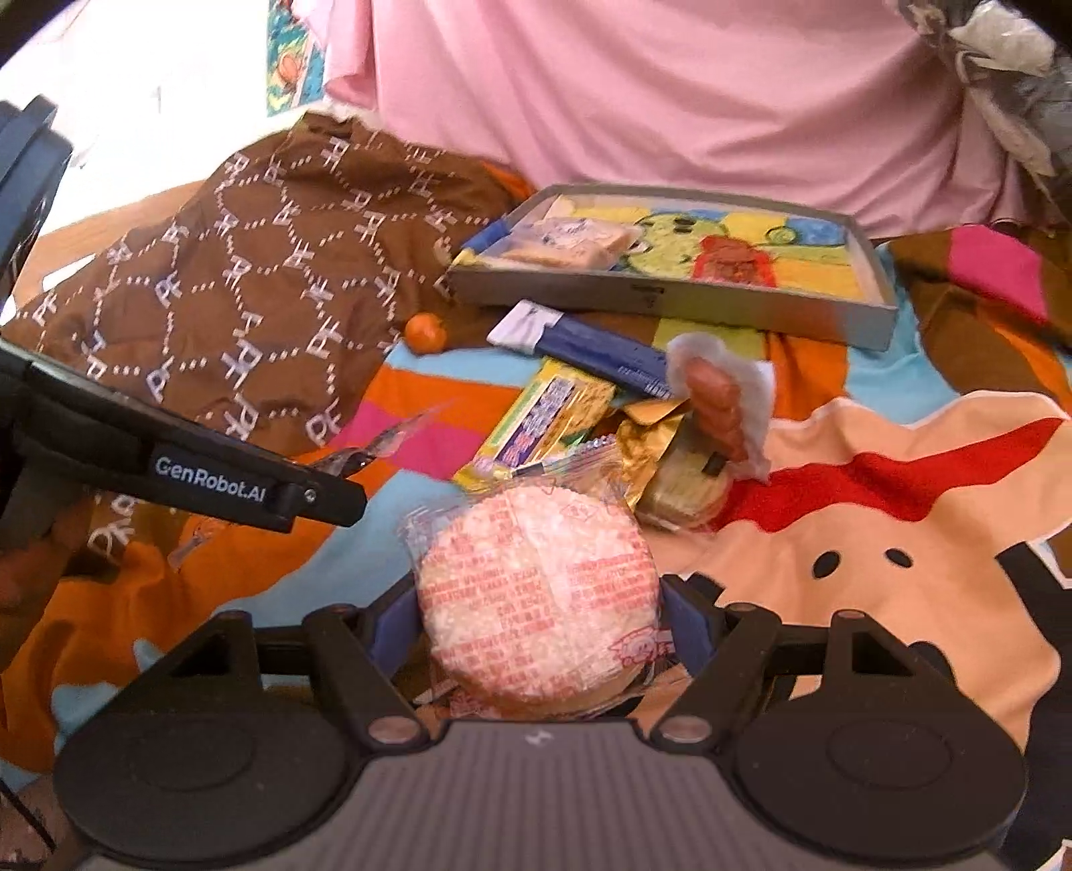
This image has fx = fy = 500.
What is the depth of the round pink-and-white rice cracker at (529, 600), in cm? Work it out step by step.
Real span ~ 6.5 cm
Edges: (423, 620), (659, 577)
Apparent span = sqrt((659 - 423)**2 + (620 - 577)**2) = 240 px
Distance from the camera = focal length * real span / apparent span = 500 * 6.5 / 240 = 13.5 cm
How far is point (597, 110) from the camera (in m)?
0.478
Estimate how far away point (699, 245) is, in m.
0.435
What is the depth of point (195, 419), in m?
0.283
